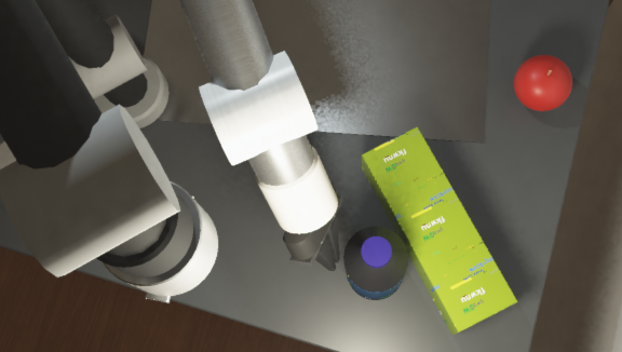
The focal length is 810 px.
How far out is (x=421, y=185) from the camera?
91.3 centimetres

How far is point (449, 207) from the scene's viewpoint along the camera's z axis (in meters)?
0.905

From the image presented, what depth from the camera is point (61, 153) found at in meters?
0.435

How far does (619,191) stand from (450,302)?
51.9 centimetres

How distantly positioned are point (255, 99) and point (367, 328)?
0.384 metres

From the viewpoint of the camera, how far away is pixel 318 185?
75.2 cm

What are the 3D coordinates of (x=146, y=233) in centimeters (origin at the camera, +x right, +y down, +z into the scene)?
(-10.3, 3.6, 50.4)

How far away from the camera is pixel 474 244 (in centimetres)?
89.4

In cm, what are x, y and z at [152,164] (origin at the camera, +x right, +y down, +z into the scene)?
(-9.1, -0.7, 46.3)

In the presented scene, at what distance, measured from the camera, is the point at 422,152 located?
92.2 centimetres

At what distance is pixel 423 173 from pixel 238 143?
30.2 centimetres

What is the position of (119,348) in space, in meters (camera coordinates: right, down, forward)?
(-0.437, 0.393, 1.841)

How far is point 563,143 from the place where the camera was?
3.233 ft

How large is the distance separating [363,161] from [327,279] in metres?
0.148

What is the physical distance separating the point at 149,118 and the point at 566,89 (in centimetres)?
50.6

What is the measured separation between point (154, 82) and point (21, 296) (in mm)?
1084

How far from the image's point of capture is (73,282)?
1883 millimetres

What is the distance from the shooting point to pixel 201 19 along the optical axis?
0.663 metres
